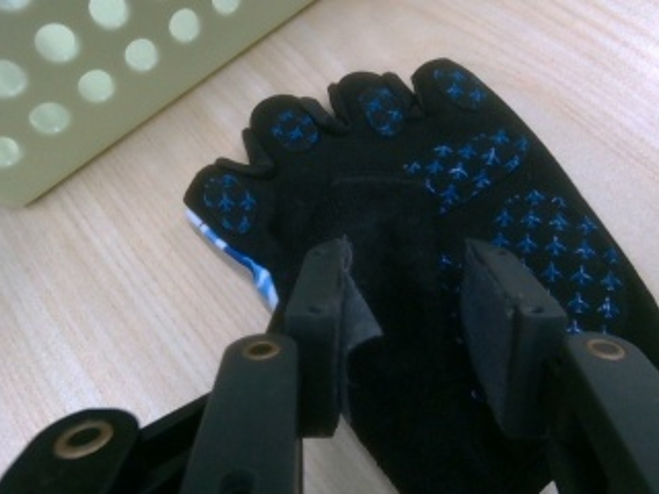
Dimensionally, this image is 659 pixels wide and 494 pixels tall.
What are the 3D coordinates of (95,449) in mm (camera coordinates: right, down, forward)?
(-27, 24, 54)

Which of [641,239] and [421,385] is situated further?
[641,239]

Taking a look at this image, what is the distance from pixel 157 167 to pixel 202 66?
0.116 feet

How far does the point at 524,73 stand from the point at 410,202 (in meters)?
0.075

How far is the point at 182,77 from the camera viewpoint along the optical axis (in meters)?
0.144

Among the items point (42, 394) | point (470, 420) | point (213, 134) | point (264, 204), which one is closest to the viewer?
point (470, 420)

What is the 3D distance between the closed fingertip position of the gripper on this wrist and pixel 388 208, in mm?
21

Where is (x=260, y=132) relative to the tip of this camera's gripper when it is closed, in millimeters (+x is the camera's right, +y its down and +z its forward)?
(-35, -35, 2)

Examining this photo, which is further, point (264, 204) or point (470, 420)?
point (264, 204)

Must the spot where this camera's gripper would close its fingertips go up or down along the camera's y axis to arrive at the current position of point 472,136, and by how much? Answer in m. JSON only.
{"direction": "up", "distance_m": 0.032}

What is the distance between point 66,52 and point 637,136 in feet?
0.513

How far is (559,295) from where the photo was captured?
0.087m

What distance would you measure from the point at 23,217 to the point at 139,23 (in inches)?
2.75

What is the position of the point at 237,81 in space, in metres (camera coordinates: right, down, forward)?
(-0.030, -0.055, 0.151)

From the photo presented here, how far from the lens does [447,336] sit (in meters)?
0.087

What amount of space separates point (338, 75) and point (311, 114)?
0.039m

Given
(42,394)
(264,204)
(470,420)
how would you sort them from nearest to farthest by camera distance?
(470,420) → (264,204) → (42,394)

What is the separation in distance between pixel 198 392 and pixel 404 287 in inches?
2.46

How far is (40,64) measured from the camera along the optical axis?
0.114 meters

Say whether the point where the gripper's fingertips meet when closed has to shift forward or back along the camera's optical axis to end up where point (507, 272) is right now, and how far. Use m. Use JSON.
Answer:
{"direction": "back", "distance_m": 0.033}

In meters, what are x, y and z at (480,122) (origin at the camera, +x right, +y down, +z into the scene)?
(0.036, -0.030, 0.104)

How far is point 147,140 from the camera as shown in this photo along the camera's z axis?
148 millimetres

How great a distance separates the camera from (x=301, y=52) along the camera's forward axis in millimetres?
152

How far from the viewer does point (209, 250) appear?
0.131 m

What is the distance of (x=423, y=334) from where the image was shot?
87 mm

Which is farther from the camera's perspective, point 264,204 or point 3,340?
point 3,340

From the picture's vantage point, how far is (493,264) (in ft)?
0.267
